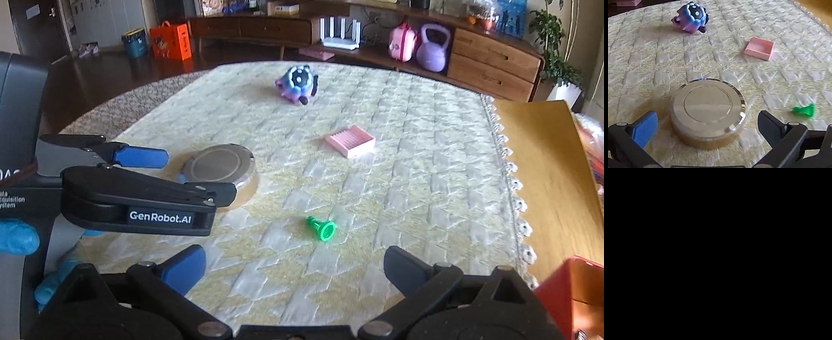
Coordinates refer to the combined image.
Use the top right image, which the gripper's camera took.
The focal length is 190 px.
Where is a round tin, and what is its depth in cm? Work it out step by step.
Pixel: (709, 112)
Endpoints: (670, 114), (744, 109)
Apparent size = sqrt((744 - 670)**2 + (114 - 109)**2) = 74 px
Actual size ~ 7.1 cm
Depth = focal length * actual size / apparent size = 190 * 7.1 / 74 = 18.2 cm
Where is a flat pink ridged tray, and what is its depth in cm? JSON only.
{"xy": [759, 48], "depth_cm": 29.2}
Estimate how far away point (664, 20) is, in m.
0.37
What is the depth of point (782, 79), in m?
0.24
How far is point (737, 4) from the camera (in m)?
0.44
